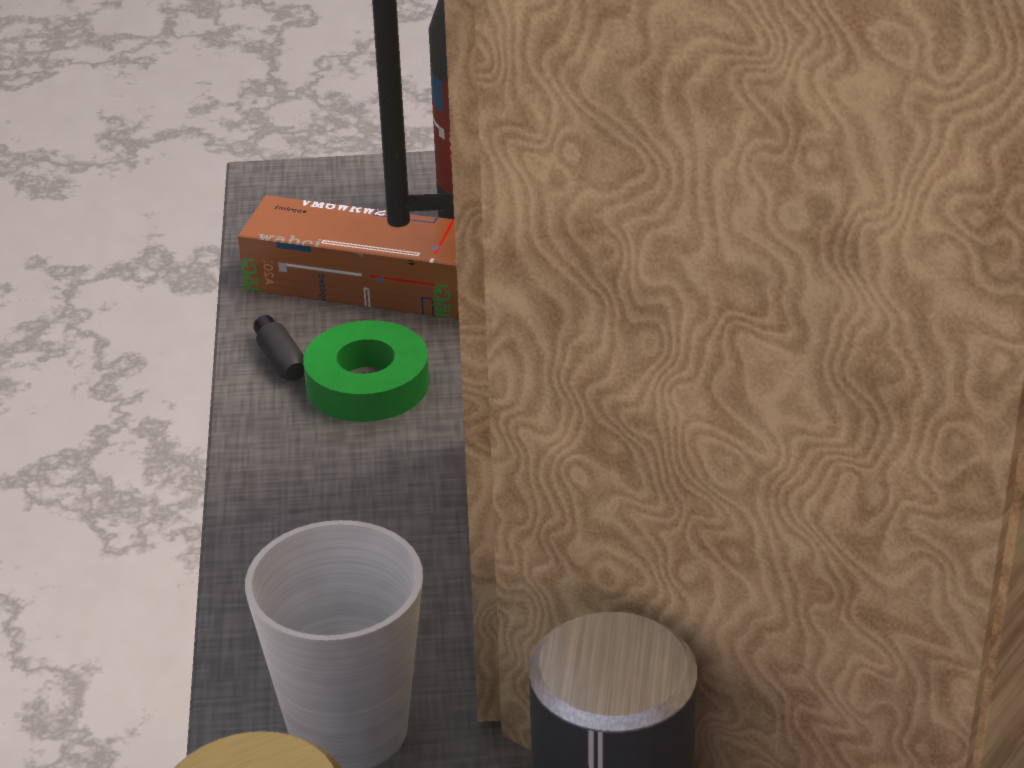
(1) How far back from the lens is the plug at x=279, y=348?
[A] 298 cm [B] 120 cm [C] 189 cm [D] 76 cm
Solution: B
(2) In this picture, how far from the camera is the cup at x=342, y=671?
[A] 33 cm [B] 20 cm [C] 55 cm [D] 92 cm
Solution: D
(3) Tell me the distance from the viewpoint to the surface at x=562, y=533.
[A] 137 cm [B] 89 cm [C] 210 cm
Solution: B
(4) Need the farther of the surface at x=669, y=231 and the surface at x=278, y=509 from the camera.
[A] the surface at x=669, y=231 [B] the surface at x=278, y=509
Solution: B
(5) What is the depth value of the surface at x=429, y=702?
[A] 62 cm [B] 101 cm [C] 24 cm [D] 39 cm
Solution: B
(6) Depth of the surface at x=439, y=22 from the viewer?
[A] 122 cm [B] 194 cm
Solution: A
